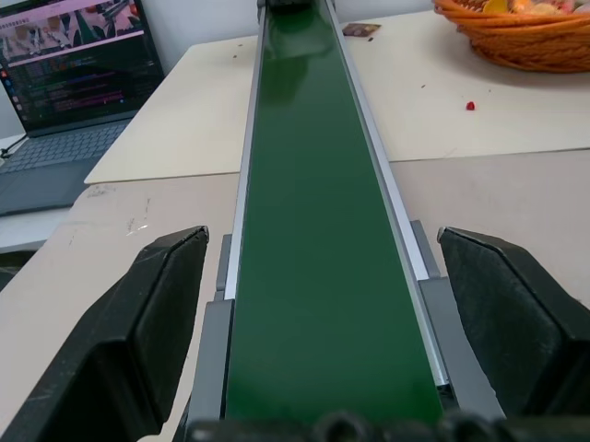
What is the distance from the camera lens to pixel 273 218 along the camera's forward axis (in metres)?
0.204

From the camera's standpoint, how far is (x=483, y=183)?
0.288 m

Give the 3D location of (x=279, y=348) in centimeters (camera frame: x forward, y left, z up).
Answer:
(14.7, 0.6, -5.2)

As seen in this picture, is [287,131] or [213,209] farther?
[213,209]

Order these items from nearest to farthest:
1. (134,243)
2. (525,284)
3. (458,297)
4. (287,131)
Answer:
1. (525,284)
2. (458,297)
3. (287,131)
4. (134,243)

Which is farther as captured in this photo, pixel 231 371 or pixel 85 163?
pixel 85 163

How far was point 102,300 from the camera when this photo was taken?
0.216 ft

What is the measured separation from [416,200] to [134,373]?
10.31 inches

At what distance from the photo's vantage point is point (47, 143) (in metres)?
0.703

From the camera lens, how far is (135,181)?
1.250 ft

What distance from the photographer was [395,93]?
0.410 meters

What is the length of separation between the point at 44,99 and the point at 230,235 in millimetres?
733

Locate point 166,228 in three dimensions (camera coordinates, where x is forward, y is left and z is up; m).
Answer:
(0.318, 0.112, -0.007)

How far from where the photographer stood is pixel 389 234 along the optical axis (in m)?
0.181

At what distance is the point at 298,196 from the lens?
214 millimetres

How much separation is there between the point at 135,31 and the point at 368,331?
0.698 meters

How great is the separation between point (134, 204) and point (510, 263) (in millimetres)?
343

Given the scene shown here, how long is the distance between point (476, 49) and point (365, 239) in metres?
0.373

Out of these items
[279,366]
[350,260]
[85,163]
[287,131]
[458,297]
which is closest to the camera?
[458,297]

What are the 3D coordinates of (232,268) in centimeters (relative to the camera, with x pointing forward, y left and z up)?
(18.4, 3.1, -2.4)

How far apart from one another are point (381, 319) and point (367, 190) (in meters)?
0.082

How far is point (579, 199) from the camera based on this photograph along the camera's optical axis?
259 millimetres

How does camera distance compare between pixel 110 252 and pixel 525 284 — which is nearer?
pixel 525 284
